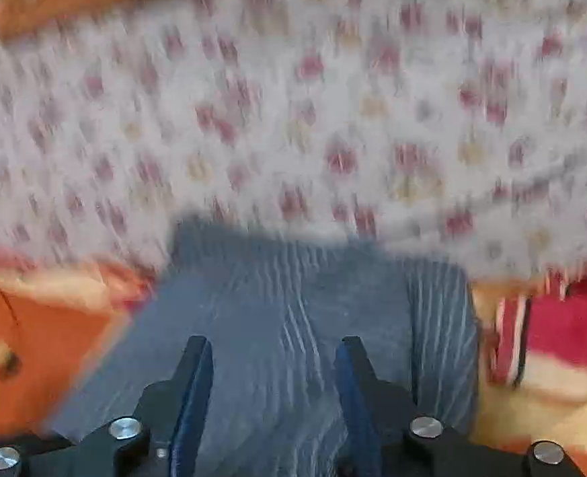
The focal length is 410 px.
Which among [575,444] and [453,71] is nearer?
[575,444]

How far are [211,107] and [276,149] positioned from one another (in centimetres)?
8.7

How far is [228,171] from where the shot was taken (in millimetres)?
391

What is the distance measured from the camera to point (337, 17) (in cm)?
37.3

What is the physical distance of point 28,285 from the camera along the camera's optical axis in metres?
0.42

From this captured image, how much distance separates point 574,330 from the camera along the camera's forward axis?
0.837 feet

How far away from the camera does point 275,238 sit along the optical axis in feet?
1.23

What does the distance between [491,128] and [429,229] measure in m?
0.11

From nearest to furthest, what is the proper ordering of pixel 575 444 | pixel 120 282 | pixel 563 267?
1. pixel 575 444
2. pixel 563 267
3. pixel 120 282

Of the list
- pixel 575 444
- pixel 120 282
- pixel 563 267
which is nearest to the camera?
pixel 575 444

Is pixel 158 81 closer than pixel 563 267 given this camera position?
No

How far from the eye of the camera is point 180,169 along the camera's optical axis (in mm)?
403

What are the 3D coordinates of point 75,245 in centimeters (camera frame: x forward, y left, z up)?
(44.3, 25.6, -0.8)

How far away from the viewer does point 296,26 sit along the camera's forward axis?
0.38 metres

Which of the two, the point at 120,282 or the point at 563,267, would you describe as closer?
the point at 563,267

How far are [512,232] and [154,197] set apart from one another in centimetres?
34.9

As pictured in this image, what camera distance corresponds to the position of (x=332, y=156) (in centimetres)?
37.0

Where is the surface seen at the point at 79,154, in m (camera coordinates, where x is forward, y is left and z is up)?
(0.434, 0.249, 0.100)

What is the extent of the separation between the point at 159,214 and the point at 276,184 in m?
0.13

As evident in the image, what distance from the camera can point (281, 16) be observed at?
0.38 metres

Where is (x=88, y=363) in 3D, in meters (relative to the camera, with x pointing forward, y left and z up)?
(0.309, 0.172, -0.106)

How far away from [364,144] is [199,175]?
16.1cm

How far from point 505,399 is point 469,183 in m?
0.19
